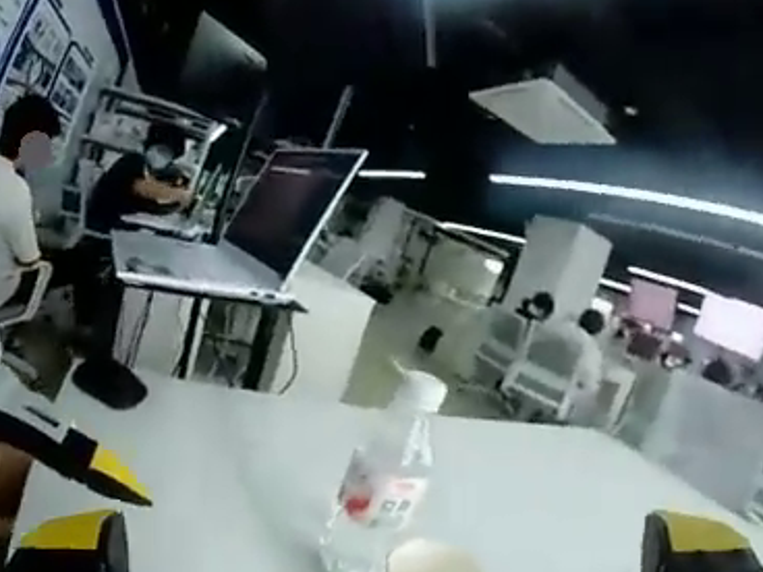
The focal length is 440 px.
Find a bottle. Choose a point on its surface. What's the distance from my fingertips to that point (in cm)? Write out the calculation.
Where the fingertips would meet: pixel (417, 504), depth: about 12.8 cm
Bottle: pixel (384, 483), depth: about 28.6 cm
Forward = object depth - fingertip depth = 28.6 - 12.8 = 15.8 cm
Right of the fingertips: about -0.9 cm
Down from the fingertips: about 5.3 cm
Distance = sqrt(forward^2 + right^2 + down^2) = sqrt(15.8^2 + (-0.9)^2 + 5.3^2) = 16.7 cm
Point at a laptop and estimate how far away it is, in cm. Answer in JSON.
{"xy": [301, 183], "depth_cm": 71.1}
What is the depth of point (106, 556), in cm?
7.6
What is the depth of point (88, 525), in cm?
8.3
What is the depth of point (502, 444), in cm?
74.8
